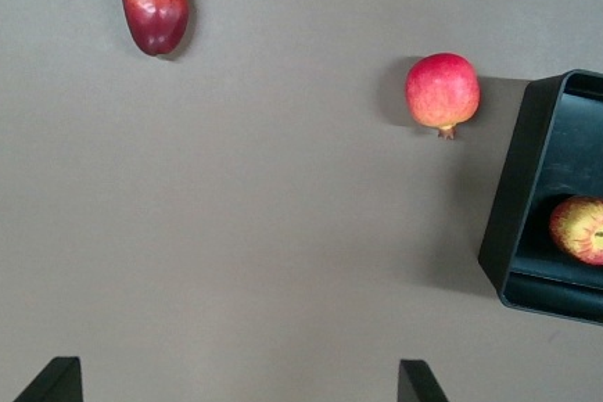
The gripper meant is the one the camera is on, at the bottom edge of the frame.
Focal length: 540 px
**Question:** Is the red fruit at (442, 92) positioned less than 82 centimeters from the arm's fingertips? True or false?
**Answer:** true

